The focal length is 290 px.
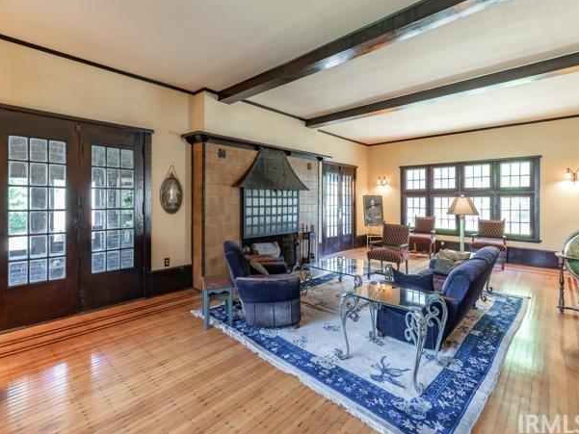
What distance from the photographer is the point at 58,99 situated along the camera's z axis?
345 centimetres

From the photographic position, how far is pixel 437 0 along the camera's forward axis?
2.51 metres

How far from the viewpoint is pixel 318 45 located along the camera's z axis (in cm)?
334

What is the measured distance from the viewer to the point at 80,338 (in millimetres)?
3107

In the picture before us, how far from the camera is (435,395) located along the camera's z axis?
7.29ft

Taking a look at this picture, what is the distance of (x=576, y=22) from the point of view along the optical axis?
2.94 meters

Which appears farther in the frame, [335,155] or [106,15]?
[335,155]

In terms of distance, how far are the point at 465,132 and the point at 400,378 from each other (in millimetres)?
6957

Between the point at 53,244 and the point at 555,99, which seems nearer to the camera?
the point at 53,244

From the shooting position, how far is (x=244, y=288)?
3.24 metres

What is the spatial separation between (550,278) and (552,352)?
3.57 meters

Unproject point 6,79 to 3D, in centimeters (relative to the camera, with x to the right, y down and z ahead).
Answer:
(-312, -152, 311)

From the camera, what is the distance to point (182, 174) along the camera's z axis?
15.3ft

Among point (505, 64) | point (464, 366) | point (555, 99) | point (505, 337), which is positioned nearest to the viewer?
point (464, 366)

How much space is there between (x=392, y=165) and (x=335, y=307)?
5.92m

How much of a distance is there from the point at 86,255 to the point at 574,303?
671 cm

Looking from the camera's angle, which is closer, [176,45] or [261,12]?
[261,12]

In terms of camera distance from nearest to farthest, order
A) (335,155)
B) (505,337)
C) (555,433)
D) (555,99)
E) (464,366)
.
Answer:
(555,433) → (464,366) → (505,337) → (555,99) → (335,155)

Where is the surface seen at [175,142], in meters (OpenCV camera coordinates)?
(-1.81, -1.19, 4.56)

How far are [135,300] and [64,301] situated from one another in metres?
0.85

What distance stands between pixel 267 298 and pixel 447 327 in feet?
5.84

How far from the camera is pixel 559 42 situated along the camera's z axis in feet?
10.9

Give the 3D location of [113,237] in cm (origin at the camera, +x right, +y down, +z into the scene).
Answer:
(-244, 28, 396)
